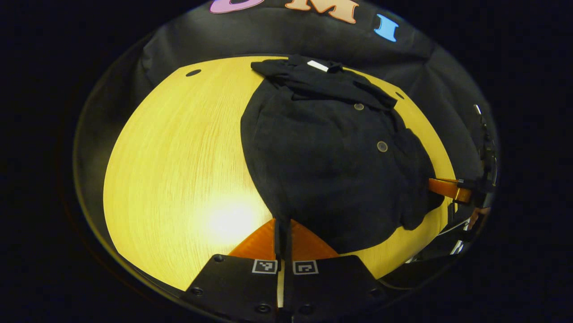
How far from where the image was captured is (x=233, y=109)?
0.21 m

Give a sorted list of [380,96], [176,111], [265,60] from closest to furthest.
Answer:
[176,111] → [380,96] → [265,60]

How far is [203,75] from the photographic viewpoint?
0.28 meters

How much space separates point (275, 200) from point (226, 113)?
0.18 m

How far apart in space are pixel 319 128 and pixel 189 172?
194 mm

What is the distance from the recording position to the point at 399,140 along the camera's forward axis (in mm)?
201

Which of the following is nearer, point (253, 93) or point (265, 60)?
point (253, 93)

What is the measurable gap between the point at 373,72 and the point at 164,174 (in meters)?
1.05

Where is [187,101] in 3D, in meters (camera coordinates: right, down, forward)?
(-0.209, -0.149, 0.218)

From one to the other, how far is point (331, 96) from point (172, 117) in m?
0.31

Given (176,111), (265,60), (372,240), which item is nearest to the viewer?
(372,240)

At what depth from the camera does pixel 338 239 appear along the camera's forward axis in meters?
0.12

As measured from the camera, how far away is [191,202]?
13.8 centimetres

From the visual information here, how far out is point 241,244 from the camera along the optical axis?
0.278 feet

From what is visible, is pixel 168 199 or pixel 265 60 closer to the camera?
pixel 168 199

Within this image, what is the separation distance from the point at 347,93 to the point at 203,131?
0.28 meters

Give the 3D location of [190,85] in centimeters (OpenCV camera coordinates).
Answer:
(-25.2, -23.2, 25.3)

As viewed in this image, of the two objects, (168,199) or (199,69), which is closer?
(168,199)

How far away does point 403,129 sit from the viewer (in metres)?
0.21

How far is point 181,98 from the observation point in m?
0.22

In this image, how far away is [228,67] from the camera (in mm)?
312

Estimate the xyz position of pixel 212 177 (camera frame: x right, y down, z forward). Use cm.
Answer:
(-9.0, 2.0, 15.6)

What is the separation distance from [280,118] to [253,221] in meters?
0.16
